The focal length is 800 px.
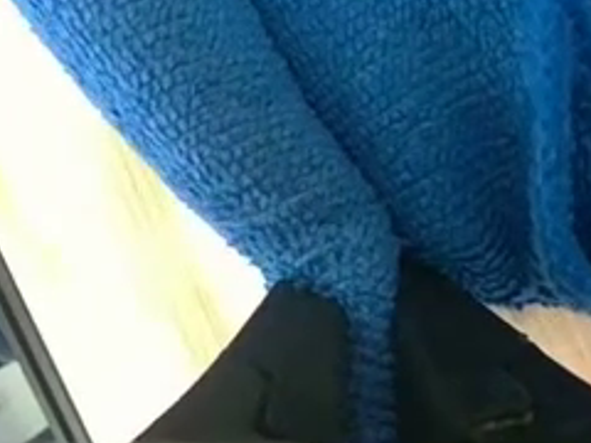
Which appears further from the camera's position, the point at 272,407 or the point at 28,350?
the point at 28,350

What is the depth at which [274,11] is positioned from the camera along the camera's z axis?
103mm

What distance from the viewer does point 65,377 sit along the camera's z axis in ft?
0.684

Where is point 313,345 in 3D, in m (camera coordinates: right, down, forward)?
(0.002, 0.011, 0.076)

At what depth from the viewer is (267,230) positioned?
97 millimetres

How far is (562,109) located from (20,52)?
0.112 metres

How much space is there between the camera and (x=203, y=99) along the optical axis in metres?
0.096

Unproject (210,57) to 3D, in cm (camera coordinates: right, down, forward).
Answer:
(-1.1, -2.0, 9.6)

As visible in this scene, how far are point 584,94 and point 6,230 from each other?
0.494 feet

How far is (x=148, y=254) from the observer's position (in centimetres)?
15.8

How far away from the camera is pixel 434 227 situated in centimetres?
10.1

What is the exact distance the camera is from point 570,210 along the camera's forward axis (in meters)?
0.091

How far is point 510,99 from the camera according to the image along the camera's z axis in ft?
0.304

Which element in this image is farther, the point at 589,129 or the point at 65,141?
the point at 65,141

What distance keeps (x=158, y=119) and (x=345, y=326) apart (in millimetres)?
34

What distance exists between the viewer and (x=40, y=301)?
19.9cm

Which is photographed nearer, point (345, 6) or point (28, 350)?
point (345, 6)

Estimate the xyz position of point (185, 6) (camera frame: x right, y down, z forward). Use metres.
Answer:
(-0.014, -0.027, 0.096)

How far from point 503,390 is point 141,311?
4.43 inches

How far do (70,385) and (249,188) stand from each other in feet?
0.431

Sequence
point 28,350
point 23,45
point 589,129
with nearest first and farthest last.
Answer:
point 589,129 < point 23,45 < point 28,350

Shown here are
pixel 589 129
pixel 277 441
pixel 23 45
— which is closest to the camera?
pixel 277 441
